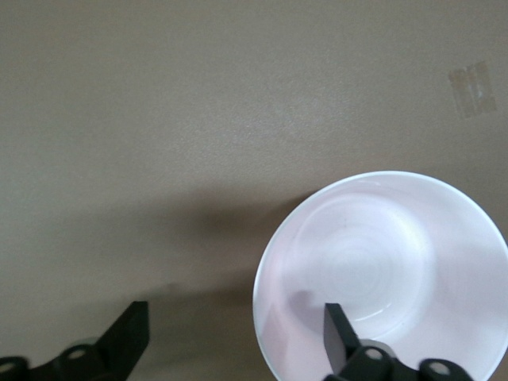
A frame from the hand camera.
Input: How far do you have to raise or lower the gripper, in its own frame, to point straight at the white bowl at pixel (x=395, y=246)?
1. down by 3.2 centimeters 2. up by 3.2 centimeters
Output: 2
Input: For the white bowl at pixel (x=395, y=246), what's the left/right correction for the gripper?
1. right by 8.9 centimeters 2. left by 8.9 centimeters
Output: 1
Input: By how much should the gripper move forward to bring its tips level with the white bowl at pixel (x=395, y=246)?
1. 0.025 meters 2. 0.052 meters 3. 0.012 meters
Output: 3
